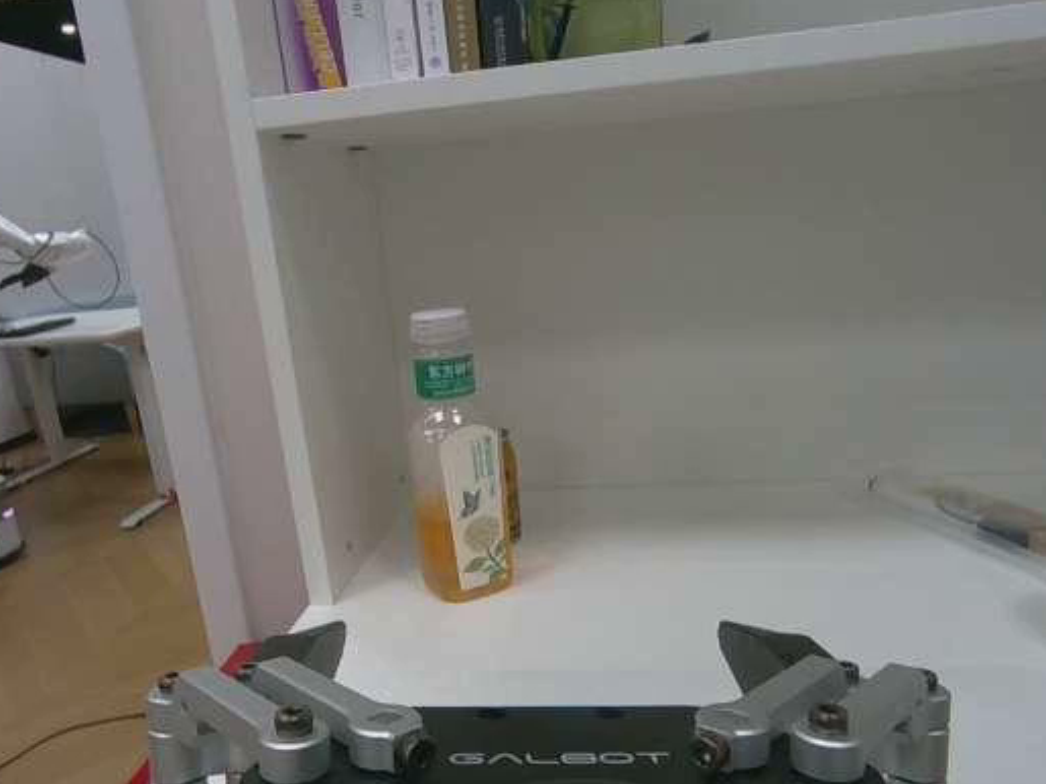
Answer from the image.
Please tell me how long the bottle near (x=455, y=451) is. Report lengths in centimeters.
Roughly 20.4 cm
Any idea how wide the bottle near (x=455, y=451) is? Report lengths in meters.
Roughly 0.062 m
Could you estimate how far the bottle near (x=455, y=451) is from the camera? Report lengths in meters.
Roughly 0.541 m
